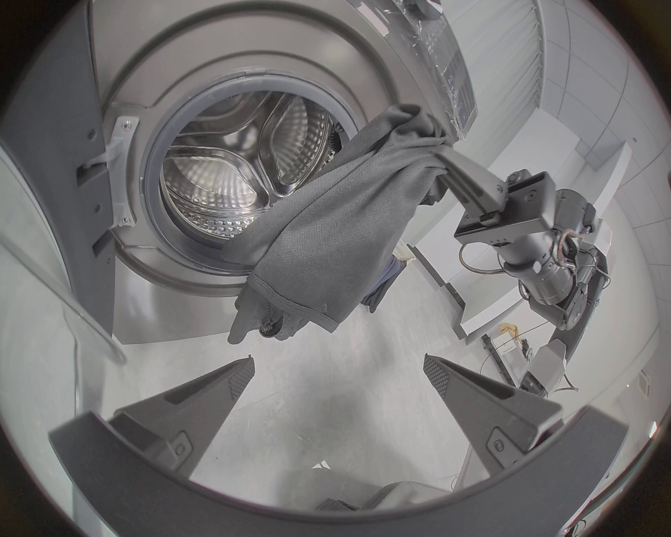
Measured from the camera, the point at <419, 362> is 0.951 m away.
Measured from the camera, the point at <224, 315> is 0.402 m away.
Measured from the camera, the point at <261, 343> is 0.546 m away.
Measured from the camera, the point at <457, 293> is 2.273 m away.
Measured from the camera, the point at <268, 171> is 0.475 m away.
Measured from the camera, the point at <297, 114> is 0.377 m away.
